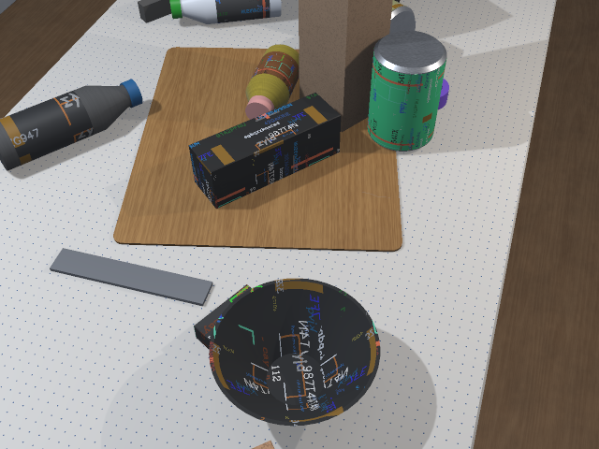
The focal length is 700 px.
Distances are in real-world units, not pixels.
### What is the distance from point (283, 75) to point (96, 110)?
~8 in

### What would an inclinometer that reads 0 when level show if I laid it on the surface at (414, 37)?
~0 degrees

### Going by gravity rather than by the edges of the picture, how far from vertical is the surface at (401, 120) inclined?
~0 degrees

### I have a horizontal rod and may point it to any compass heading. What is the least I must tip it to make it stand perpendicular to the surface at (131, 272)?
~90 degrees

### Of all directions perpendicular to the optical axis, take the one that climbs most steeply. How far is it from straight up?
~48 degrees

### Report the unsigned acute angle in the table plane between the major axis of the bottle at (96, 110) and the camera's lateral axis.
~36 degrees

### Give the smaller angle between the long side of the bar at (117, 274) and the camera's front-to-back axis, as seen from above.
~74 degrees

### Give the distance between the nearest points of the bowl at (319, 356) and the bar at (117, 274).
~3 in

